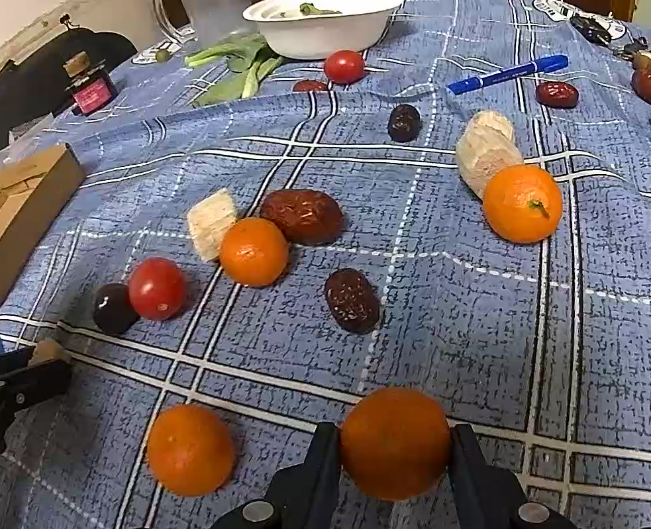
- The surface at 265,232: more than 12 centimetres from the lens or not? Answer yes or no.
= yes
